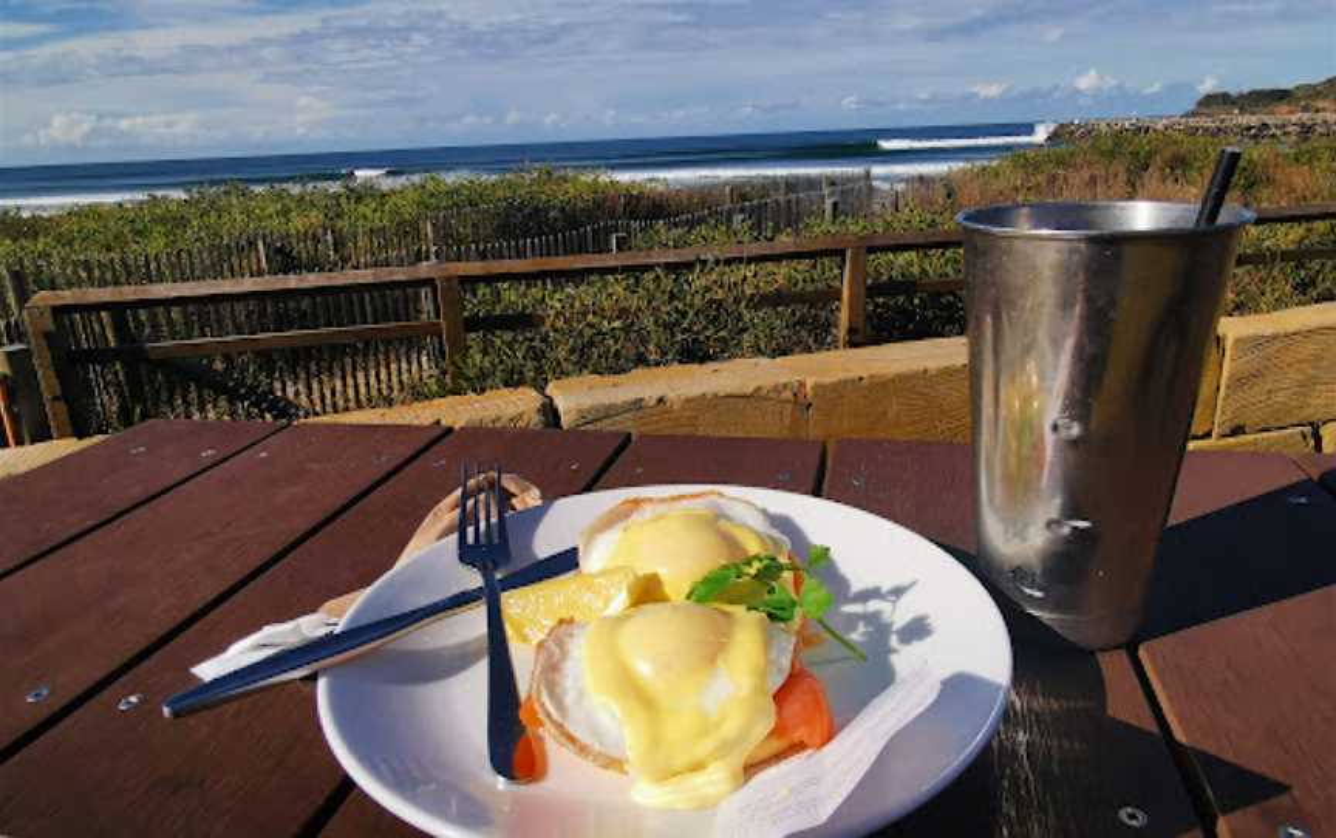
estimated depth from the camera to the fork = 17.8 inches
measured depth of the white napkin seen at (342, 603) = 22.1 inches
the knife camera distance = 18.6 inches
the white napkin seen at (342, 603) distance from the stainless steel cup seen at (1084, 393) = 13.1 inches
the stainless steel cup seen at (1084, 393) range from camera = 19.2 inches
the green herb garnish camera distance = 17.8 inches
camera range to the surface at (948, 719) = 16.8 inches
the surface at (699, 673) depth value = 16.0 inches
